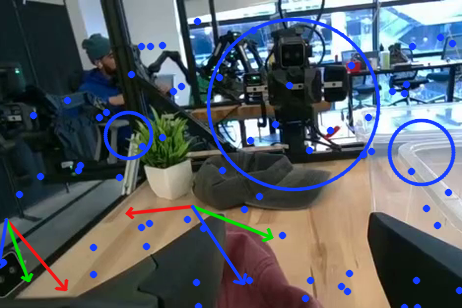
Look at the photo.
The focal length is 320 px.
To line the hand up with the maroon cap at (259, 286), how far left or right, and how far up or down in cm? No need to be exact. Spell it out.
Left two centimetres, down fifteen centimetres
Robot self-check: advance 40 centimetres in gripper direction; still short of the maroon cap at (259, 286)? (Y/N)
N
